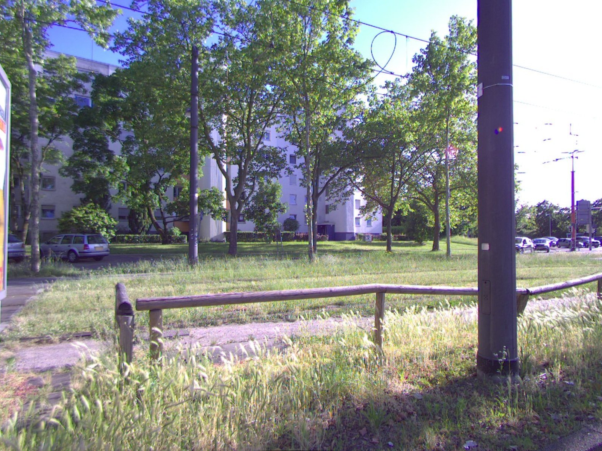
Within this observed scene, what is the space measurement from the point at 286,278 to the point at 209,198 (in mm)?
25088

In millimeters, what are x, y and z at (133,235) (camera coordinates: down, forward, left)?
(977, 36159, 16383)

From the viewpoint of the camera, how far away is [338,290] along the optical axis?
28.3ft

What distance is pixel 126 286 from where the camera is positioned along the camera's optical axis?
8.93 metres

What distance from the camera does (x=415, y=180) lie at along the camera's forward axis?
3435cm

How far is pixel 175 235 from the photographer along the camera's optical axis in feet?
127

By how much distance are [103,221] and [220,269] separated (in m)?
28.1

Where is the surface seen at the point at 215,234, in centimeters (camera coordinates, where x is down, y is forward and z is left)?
(96, 4199, 975)

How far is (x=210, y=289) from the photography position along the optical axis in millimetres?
8691

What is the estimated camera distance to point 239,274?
1159 centimetres

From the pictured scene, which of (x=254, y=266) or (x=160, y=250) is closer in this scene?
(x=254, y=266)

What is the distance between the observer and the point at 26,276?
35.3 ft

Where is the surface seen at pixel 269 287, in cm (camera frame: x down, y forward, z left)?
(144, 889, 76)

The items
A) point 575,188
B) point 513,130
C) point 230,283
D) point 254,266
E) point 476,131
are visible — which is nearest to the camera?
point 513,130

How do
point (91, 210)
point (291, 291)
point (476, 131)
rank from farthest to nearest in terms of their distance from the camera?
point (91, 210) → point (291, 291) → point (476, 131)

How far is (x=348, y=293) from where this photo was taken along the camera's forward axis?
8264 mm

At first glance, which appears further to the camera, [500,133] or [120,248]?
[120,248]

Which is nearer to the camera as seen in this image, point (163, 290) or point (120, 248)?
point (163, 290)

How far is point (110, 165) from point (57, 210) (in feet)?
22.7

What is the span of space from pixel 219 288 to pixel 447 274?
707cm

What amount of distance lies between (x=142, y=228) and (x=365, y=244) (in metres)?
23.7

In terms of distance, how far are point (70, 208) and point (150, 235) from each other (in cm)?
730

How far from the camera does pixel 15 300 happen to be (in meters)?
7.31
